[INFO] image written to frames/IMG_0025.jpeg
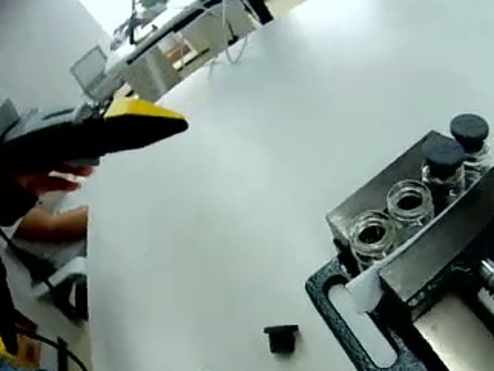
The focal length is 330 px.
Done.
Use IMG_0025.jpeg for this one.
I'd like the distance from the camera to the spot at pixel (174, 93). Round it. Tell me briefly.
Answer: About 0.58 metres from the camera.
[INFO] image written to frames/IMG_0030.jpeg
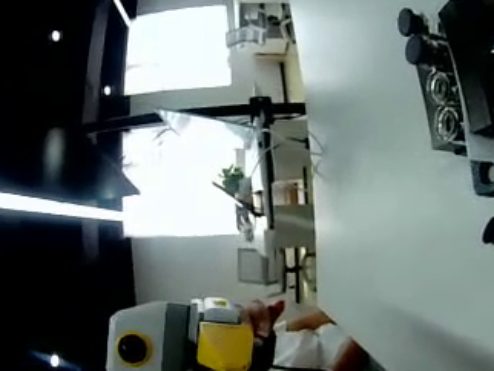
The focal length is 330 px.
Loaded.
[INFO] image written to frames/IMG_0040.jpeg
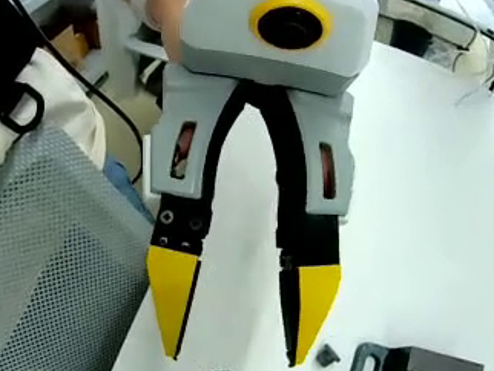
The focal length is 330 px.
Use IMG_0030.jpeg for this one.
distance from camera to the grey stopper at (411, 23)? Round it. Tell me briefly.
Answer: 0.16 metres, roughly.
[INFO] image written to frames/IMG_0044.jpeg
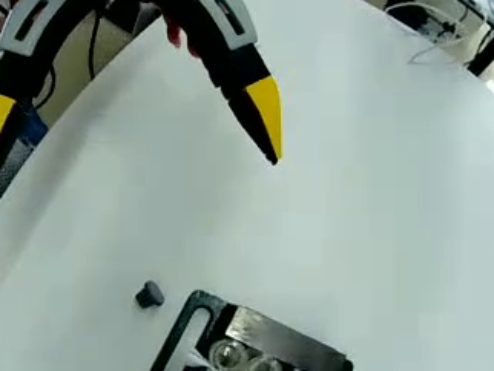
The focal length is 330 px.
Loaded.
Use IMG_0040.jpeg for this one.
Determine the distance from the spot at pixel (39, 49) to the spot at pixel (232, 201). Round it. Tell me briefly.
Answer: Just about 0.22 metres.
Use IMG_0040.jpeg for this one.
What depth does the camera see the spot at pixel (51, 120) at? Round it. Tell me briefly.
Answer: Somewhere near 0.20 metres.
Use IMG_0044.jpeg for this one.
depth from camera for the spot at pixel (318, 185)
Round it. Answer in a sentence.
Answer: It's 0.28 metres away.
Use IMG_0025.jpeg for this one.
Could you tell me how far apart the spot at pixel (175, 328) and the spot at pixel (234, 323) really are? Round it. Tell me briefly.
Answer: roughly 0.05 metres
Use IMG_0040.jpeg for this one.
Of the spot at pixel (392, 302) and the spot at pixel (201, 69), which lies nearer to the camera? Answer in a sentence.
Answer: I'd say the spot at pixel (201, 69).
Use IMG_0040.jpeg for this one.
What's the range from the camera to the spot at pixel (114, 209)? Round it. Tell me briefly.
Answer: Around 0.25 metres.
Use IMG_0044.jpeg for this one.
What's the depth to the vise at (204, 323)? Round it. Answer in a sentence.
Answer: I'd estimate 0.21 metres.
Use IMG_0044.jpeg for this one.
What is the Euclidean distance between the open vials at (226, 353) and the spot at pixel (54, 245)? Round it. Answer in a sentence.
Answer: It's about 0.15 metres.
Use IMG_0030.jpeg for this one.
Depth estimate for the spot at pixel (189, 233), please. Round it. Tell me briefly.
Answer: 4.58 metres from the camera.
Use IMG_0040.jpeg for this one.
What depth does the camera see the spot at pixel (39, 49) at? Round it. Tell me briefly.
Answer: Approximately 0.20 metres.
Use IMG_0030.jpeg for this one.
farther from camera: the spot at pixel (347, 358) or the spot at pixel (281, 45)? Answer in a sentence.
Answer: I'd go with the spot at pixel (281, 45).
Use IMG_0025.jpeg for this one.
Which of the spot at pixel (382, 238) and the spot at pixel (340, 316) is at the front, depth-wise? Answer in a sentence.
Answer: Pretty sure it's the spot at pixel (382, 238).
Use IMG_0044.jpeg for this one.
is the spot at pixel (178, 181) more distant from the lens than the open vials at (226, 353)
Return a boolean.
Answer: true
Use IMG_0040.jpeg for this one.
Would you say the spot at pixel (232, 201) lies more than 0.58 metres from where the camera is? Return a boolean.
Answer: false
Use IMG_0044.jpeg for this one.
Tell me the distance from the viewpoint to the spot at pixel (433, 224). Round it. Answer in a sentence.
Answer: I'd estimate 0.29 metres.
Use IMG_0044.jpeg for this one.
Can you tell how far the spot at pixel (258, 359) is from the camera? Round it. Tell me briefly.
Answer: Close to 0.16 metres.
